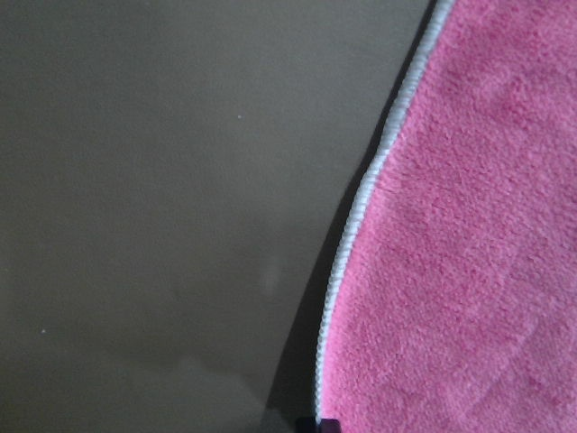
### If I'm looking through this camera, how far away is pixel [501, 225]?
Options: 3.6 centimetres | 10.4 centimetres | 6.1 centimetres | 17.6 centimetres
17.6 centimetres

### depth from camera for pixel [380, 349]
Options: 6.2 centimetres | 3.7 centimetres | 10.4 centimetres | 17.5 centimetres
17.5 centimetres

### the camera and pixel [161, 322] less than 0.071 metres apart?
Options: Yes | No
No

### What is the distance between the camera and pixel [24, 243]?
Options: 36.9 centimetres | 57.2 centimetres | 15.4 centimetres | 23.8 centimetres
15.4 centimetres

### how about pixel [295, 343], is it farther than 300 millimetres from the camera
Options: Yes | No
No

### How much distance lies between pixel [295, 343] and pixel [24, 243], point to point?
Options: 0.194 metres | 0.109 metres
0.109 metres

